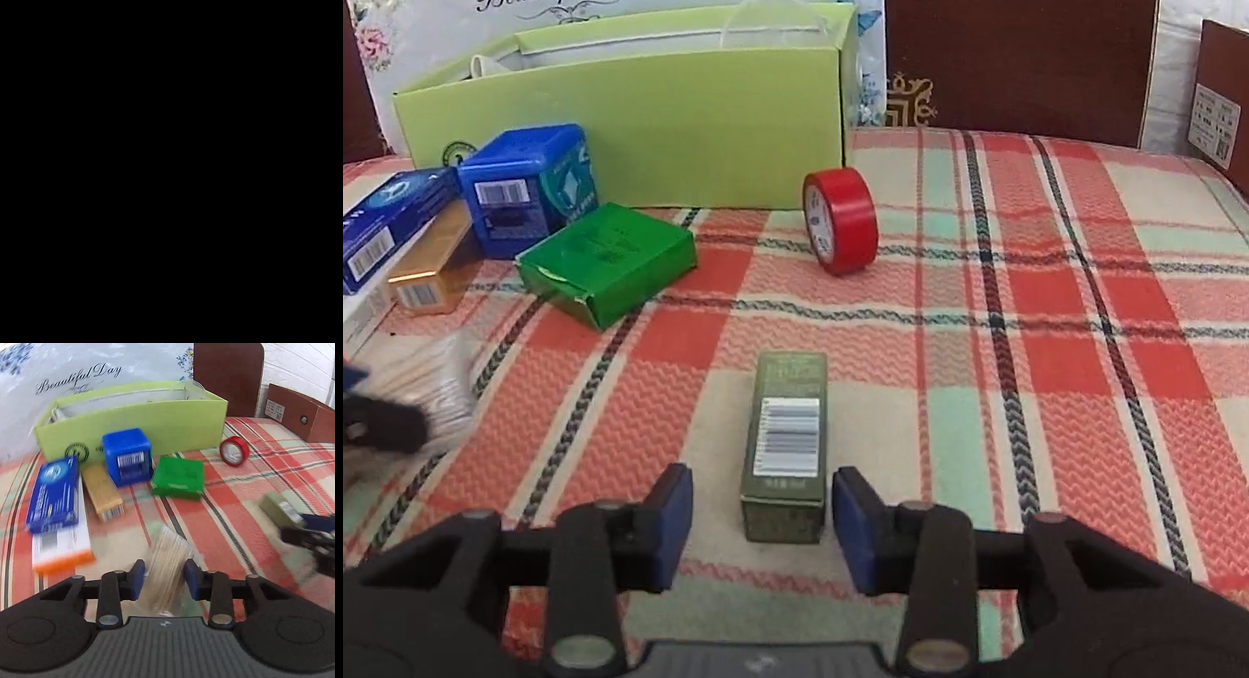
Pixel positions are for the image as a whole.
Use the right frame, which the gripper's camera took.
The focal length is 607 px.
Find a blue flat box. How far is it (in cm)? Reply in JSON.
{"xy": [368, 233], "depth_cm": 27.1}
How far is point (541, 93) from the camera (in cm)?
29.8
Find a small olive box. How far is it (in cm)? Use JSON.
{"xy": [787, 440], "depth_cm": 16.9}
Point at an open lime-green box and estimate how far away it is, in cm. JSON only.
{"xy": [637, 131], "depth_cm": 30.5}
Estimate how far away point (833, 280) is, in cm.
27.4
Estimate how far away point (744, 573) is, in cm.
16.0
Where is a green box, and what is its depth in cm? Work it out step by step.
Pixel: (608, 262)
Edges: (549, 300), (673, 223)
Size in pixels = √((673 − 549)² + (300 − 223)²) = 146 px
Actual size ≈ 6.7 cm
Distance = focal length × actual size / size in pixels = 607 × 6.7 / 146 = 27.9 cm
